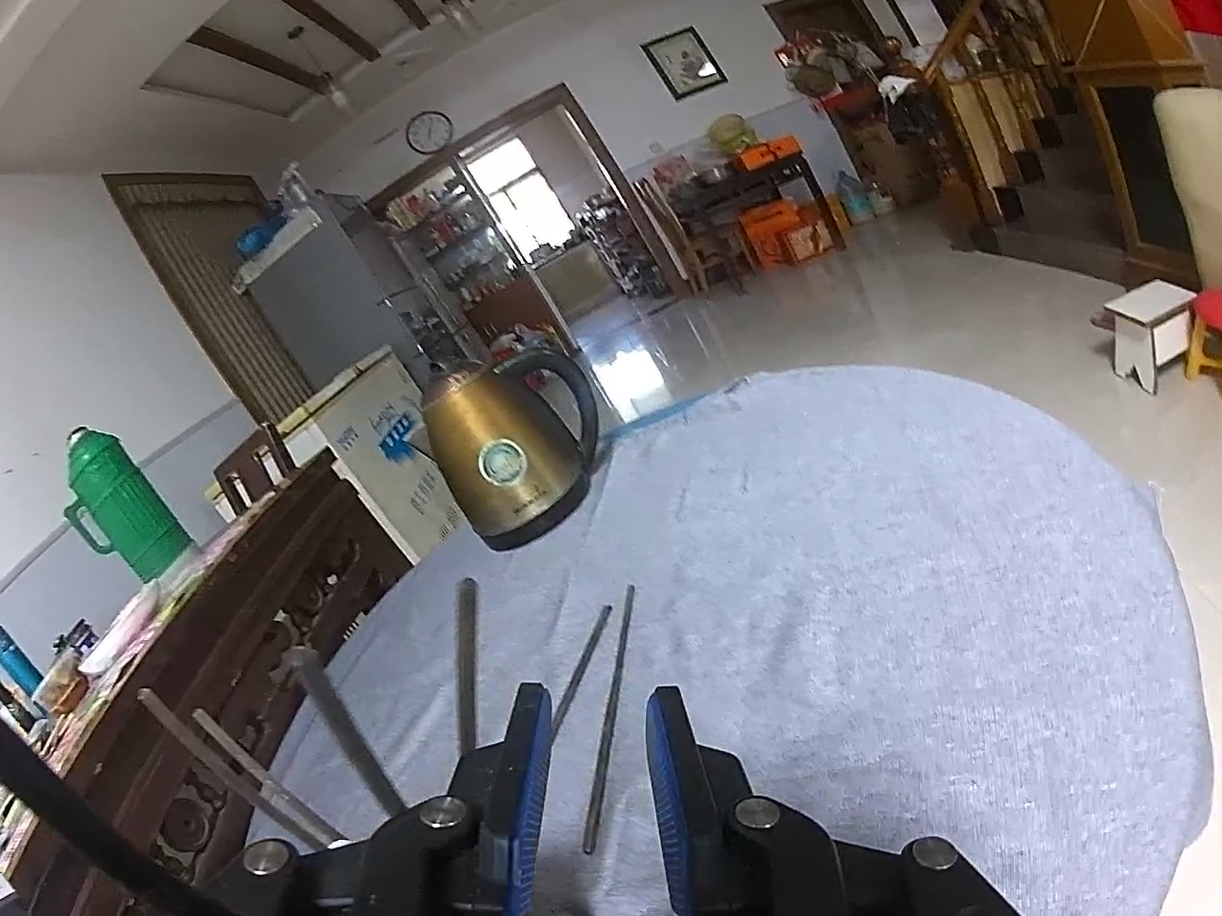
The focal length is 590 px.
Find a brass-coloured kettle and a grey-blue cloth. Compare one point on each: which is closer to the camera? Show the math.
Brass-coloured kettle: at (515, 471), depth ≈ 65.1 cm
Grey-blue cloth: at (902, 596), depth ≈ 33.5 cm
Comparison: 33.5 < 65.1
Answer: grey-blue cloth
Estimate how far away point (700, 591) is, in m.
0.45
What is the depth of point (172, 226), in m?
2.09
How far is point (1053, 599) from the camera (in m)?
0.26
